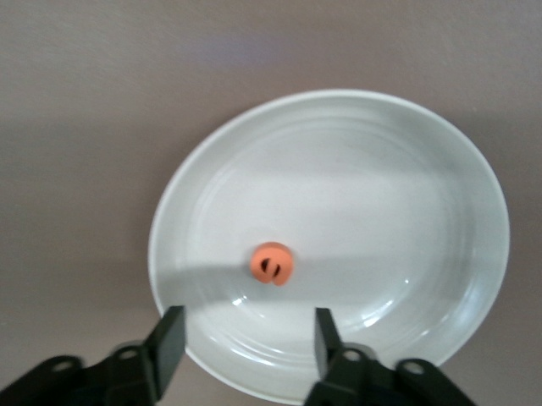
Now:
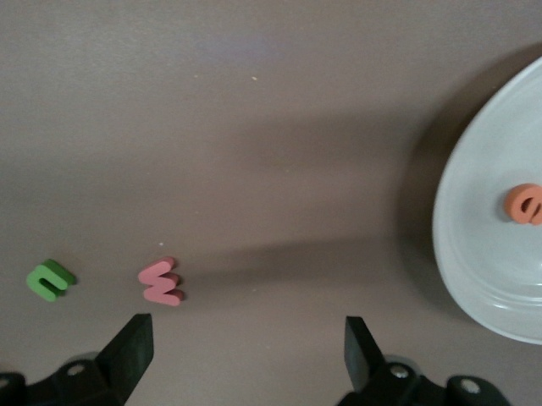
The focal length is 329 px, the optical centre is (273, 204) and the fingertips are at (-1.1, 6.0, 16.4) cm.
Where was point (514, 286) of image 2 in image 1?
[270, 339]
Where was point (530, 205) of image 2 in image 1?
[269, 266]
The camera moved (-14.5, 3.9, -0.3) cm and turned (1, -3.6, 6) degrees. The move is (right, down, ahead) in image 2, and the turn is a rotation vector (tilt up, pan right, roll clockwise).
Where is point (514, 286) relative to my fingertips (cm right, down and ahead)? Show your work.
Same point in image 1: (270, 339)
Lens distortion: small
With the camera's turn undone = (270, 339) rotated by (-1, 3.6, -6) degrees = (305, 345)
Shift in x = 305 − 514 = -209 px
Pixels from centre = 305 − 273 = 32 px
Depth = (focal length × move right − pixels from centre × move ahead) / shift = (329 × (-14.5) − 32 × (-0.3)) / (-209) = (-4770.5 − (-9.6)) / (-209) = -4760.9 / (-209) = 22.8 cm
Right of the camera ≈ 17.0 cm
Down from the camera ≈ 5.8 cm
Offset = (right, down, depth) − fingertips = (17.0, 5.8, 22.8) − (-1.1, 6.0, 16.4) = (18.1, -0.2, 6.4) cm
Would closing now pinch that exact spot? no
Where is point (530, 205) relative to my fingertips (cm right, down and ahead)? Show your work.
Same point in image 1: (269, 266)
Lens distortion: small
With the camera's turn undone = (269, 266) rotated by (-1, 3.6, -6) degrees = (297, 271)
Shift in x = 297 − 530 = -233 px
Pixels from centre = 297 − 273 = 24 px
Depth = (focal length × move right − pixels from centre × move ahead) / shift = (329 × (-14.5) − 24 × (-0.3)) / (-233) = (-4770.5 − (-7.2)) / (-233) = -4763.3 / (-233) = 20.4 cm
Right of the camera ≈ 16.2 cm
Down from the camera ≈ 0.1 cm
Offset = (right, down, depth) − fingertips = (16.2, 0.1, 20.4) − (-1.1, 6.0, 16.4) = (17.3, -5.9, 4.0) cm
Would closing now pinch that exact spot? no
